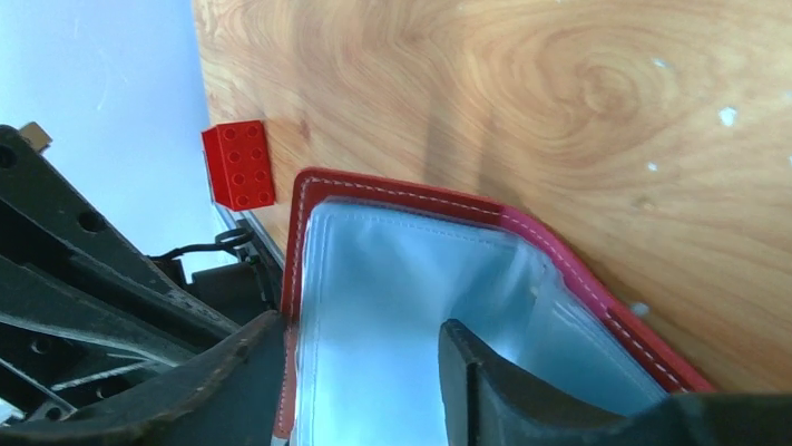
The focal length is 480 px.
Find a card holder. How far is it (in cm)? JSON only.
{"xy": [413, 255], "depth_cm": 12.8}
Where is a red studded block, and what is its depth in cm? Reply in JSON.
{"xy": [233, 139], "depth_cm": 34.4}
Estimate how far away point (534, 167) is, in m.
0.12
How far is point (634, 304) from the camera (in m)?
0.11
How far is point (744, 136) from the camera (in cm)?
8.0
